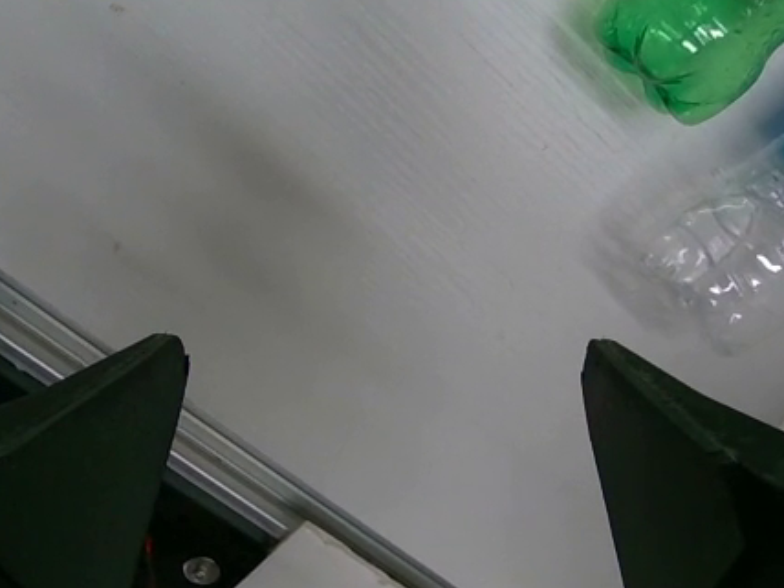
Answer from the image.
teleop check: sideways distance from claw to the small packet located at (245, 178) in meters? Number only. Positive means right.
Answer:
no small packet visible
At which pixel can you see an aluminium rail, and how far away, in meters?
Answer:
(50, 337), 0.349 m
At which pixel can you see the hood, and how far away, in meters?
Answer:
not in view
